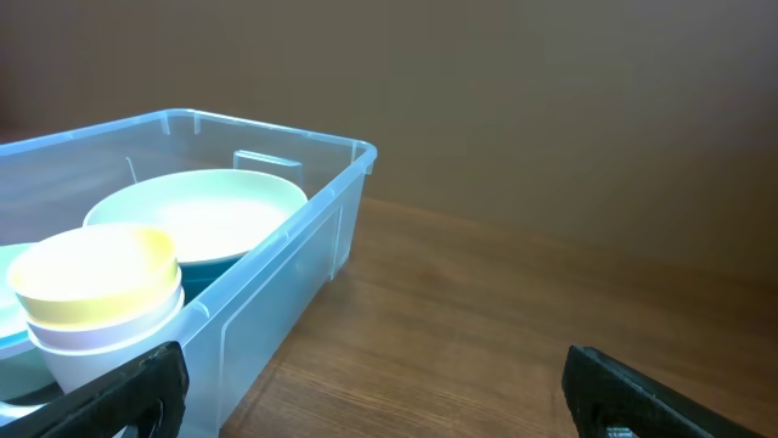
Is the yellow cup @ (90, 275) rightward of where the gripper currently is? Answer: no
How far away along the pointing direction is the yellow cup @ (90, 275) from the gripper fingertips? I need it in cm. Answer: 9.9 centimetres
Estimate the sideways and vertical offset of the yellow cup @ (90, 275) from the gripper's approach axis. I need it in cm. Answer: left 15.3 centimetres, then down 4.0 centimetres
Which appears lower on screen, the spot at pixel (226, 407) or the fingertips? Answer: the spot at pixel (226, 407)
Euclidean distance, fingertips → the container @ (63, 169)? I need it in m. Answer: 0.403 metres
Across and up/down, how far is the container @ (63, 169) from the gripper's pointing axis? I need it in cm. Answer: left 29.7 centimetres, then down 3.8 centimetres
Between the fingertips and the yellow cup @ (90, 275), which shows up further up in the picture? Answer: the yellow cup @ (90, 275)
